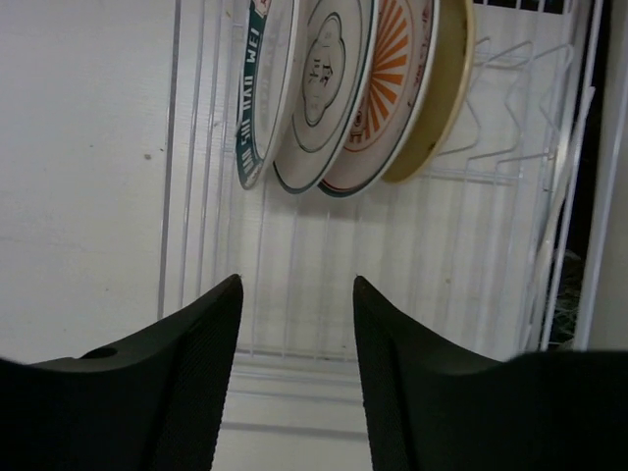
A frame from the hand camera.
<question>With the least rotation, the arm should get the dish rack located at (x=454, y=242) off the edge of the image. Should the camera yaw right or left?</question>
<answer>Left</answer>
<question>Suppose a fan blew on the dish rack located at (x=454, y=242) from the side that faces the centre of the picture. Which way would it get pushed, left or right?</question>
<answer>Right</answer>
